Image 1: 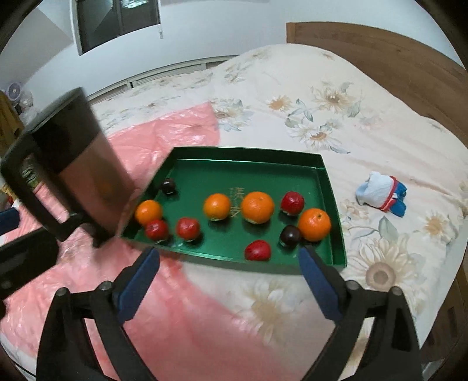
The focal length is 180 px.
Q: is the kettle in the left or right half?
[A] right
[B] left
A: B
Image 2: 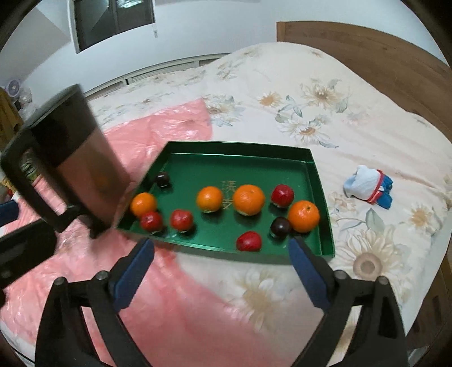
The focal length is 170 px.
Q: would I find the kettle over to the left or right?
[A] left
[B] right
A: A
